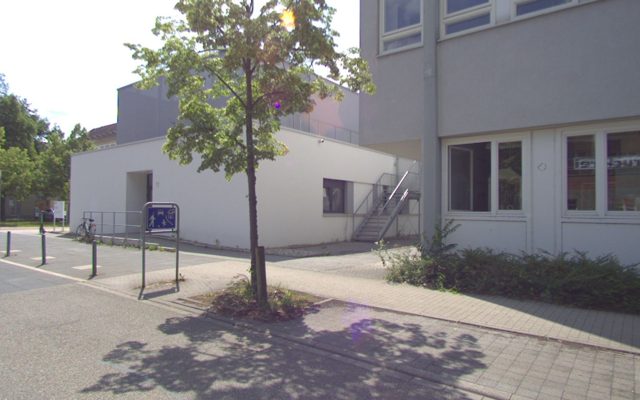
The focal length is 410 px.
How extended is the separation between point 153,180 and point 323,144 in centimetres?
761

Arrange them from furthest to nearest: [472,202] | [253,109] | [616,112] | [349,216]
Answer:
[349,216], [472,202], [616,112], [253,109]

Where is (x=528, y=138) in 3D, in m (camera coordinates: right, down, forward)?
(4.39, -1.26, 8.93)

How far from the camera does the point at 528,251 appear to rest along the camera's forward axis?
288 inches

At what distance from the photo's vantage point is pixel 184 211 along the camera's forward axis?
16.0 meters

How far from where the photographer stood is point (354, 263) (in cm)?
1137

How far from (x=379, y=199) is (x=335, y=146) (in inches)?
171

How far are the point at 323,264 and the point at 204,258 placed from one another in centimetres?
356

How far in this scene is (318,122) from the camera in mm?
20730

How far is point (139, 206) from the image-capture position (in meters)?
19.3

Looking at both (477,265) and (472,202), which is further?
(472,202)

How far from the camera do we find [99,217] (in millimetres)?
20262

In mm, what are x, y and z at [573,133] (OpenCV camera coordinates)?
(5029, -1286, 8456)

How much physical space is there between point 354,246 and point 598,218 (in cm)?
996

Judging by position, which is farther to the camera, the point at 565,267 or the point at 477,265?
the point at 477,265

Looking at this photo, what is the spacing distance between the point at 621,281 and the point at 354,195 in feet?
43.9

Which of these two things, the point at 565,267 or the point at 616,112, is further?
the point at 616,112

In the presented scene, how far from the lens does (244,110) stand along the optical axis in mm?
7519

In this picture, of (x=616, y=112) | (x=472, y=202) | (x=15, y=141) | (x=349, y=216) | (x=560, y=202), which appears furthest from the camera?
(x=15, y=141)

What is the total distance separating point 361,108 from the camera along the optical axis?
11025 millimetres

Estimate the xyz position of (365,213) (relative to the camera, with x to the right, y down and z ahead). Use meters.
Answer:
(2.23, 0.62, 20.22)

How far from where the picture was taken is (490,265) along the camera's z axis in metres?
7.67

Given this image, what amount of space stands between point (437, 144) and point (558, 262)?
3.77 metres
